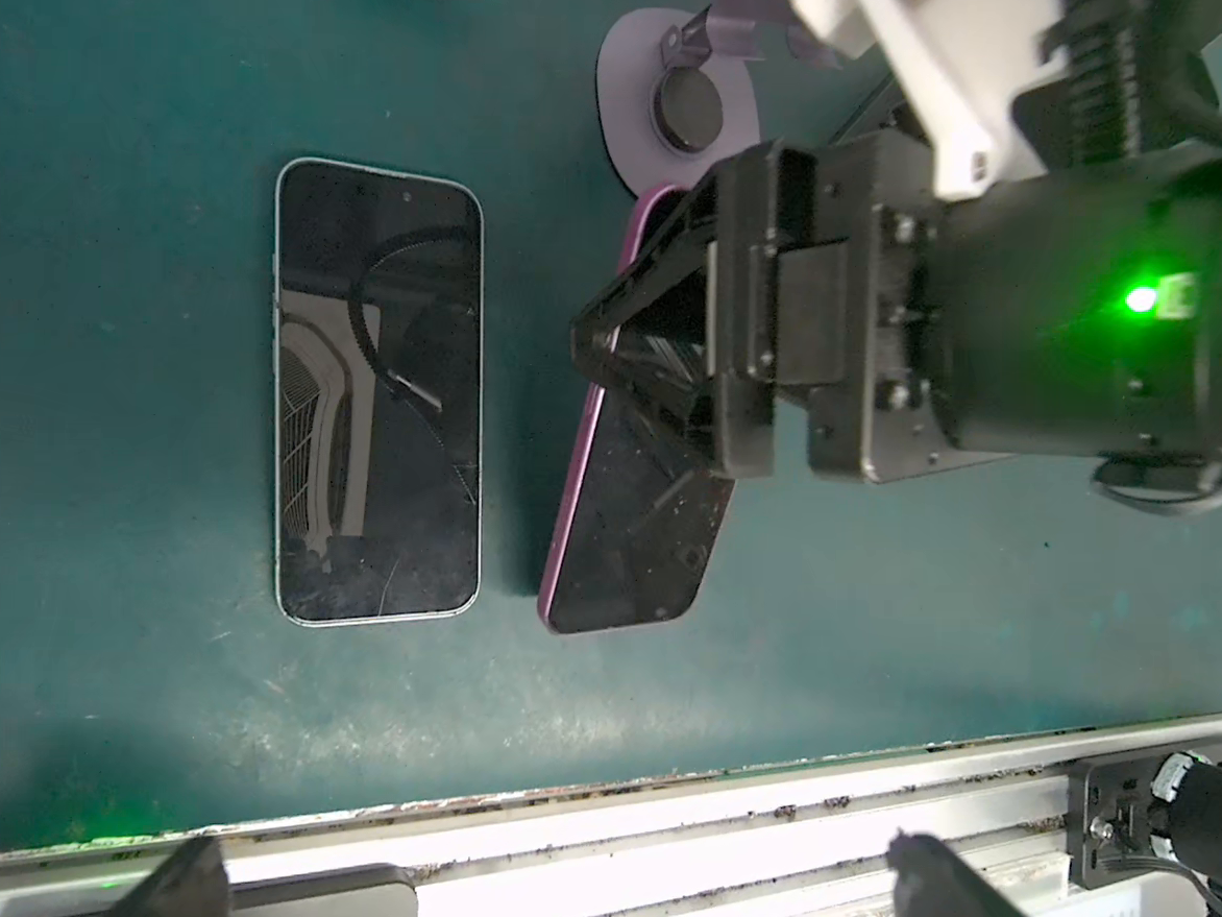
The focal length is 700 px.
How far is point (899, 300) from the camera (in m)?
0.142
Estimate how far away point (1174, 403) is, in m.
0.112
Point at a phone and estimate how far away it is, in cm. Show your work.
Pixel: (376, 232)
Edges: (277, 391), (481, 391)
Span in pixels = 481 − 277 = 204 px
Actual span ≈ 7.0 cm
Depth = focal length × actual span ÷ span in pixels = 700 × 7.0 ÷ 204 = 24.0 cm
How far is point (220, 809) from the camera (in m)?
0.230
